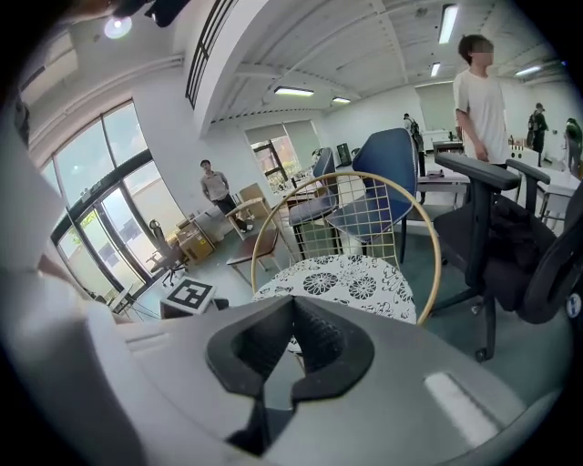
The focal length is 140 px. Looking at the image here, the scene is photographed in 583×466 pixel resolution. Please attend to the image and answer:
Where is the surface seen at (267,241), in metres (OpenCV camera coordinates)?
(-0.186, 0.076, 0.932)

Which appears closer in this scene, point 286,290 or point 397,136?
point 286,290

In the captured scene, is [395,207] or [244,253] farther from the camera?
[244,253]

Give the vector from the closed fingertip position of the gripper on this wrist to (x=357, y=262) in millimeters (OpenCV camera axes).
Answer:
(201, 46, 291)

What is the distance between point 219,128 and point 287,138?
90.15 inches

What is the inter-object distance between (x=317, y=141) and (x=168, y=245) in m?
5.93

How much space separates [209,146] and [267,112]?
2.10 meters

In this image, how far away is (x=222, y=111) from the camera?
7.334 ft

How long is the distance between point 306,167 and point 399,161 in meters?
4.86

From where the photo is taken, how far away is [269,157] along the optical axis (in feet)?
12.87

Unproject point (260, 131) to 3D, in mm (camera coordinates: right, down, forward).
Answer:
(-1021, -2945, 3511)

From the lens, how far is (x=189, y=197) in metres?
2.60

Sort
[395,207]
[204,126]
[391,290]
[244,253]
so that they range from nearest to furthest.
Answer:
[391,290]
[395,207]
[244,253]
[204,126]

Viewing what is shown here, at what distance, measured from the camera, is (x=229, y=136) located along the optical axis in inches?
113.29

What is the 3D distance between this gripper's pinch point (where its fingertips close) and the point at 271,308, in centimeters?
2.3

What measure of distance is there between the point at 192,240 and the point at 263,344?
9.027ft

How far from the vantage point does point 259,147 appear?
11.936 feet

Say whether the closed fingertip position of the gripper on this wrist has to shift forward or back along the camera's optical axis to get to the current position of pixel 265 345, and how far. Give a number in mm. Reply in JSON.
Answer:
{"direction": "back", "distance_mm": 28}

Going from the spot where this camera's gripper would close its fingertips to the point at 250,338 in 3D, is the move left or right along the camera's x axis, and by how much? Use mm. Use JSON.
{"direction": "left", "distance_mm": 22}

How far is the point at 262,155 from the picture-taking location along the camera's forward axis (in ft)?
12.33

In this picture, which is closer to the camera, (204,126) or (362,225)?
(362,225)

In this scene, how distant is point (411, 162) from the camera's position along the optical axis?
46.1 centimetres

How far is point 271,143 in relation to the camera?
12.732 feet

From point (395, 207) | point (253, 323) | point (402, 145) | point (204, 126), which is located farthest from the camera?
point (204, 126)

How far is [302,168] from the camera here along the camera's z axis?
15.838ft

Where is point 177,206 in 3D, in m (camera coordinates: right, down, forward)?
(-2.688, -0.561, 2.573)

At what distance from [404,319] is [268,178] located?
14.121ft
